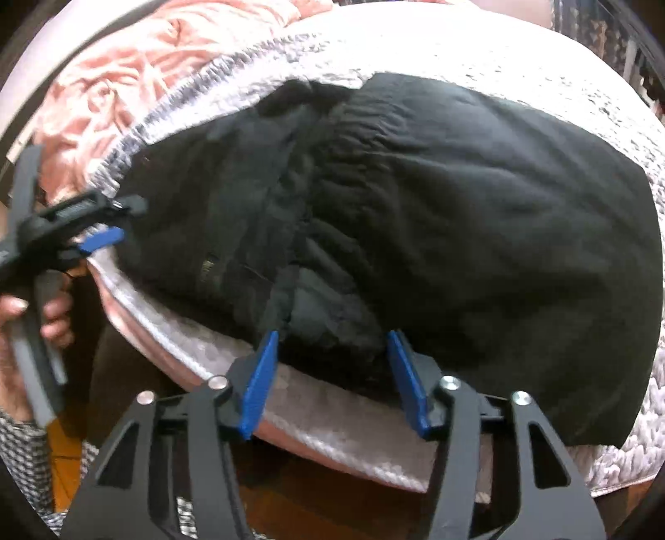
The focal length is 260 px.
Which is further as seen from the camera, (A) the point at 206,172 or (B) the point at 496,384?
(A) the point at 206,172

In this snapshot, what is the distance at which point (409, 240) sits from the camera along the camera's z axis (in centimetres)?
12.4

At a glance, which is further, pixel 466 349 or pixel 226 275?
pixel 226 275

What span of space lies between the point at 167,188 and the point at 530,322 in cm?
32.7

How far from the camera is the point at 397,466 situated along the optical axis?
111mm

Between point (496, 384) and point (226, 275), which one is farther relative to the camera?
point (226, 275)

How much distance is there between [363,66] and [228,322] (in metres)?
0.390

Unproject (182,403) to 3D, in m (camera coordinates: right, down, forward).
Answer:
(-0.049, 0.041, 0.062)

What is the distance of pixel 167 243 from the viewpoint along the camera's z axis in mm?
199

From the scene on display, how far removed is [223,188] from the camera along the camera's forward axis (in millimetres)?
188

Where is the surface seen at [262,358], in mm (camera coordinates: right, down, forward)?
(-28, 32, 91)

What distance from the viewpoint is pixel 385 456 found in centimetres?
11.5

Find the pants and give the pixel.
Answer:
[457,233]

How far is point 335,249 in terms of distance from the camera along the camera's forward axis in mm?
140

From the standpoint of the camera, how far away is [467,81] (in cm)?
22.5

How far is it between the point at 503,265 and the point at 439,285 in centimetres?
3.6

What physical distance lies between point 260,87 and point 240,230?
350mm

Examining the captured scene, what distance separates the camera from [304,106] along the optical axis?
0.195 meters
